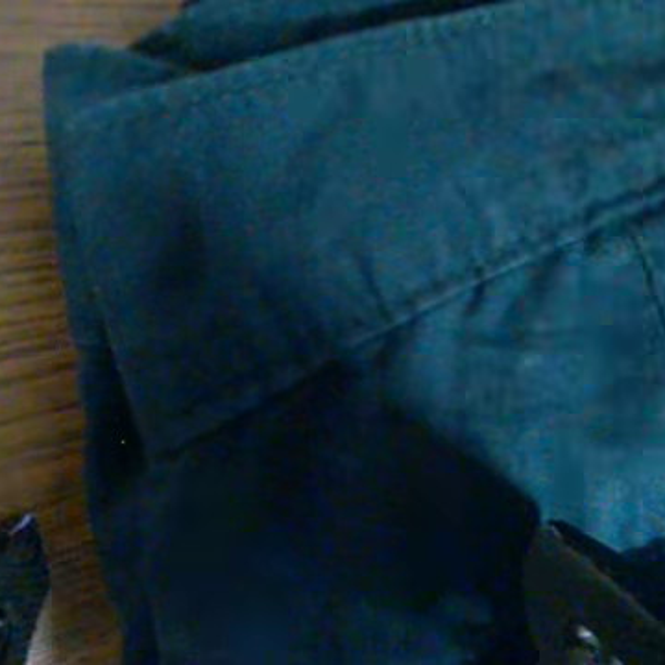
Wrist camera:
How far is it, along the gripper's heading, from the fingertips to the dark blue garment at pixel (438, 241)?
Approx. 1.9 in.
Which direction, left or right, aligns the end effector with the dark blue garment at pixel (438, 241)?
Right.
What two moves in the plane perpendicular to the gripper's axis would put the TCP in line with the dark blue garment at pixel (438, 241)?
Right by 1.2 in, up by 1.4 in.
